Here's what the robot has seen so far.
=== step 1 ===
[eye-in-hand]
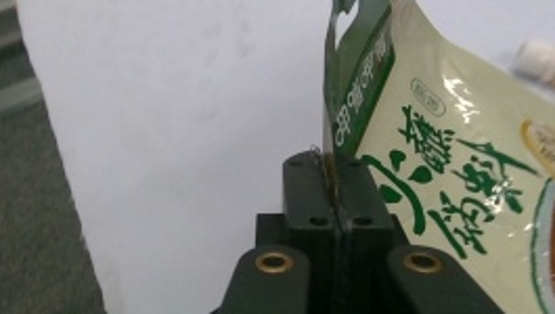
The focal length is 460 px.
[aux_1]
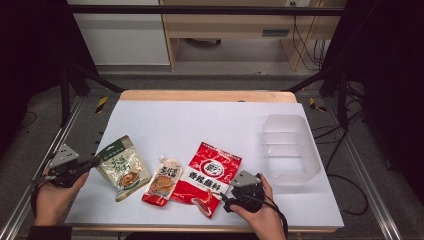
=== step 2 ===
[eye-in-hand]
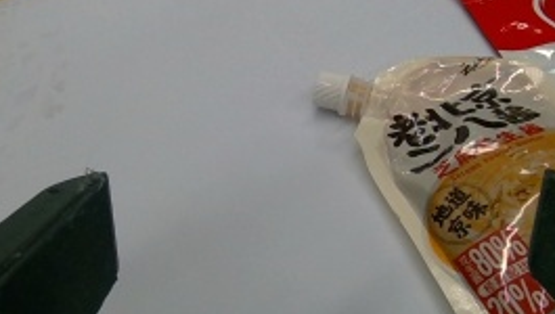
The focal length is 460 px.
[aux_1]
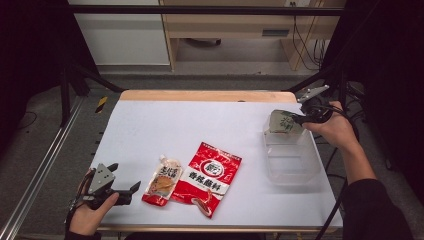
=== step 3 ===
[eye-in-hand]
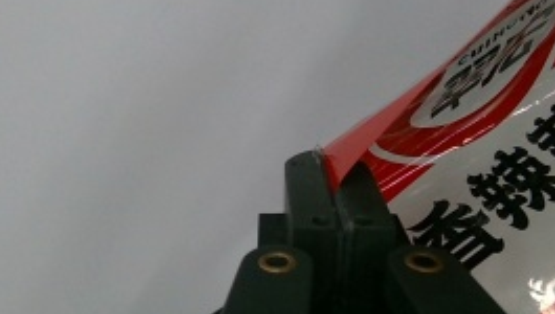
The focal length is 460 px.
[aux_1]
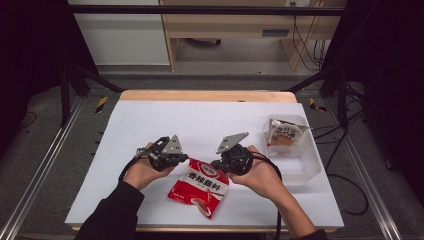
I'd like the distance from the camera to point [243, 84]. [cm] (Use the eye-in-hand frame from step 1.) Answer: Approx. 26.4cm
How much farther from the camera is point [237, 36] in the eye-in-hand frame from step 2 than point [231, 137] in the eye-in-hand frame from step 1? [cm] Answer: 4.8cm
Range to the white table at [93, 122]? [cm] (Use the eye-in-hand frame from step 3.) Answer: Approx. 20.7cm
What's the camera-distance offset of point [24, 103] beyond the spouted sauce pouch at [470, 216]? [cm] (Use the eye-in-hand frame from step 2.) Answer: Approx. 10.8cm
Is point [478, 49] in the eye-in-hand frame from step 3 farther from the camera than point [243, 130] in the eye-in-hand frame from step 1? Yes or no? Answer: No
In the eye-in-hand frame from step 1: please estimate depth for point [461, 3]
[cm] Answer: Approx. 29.2cm
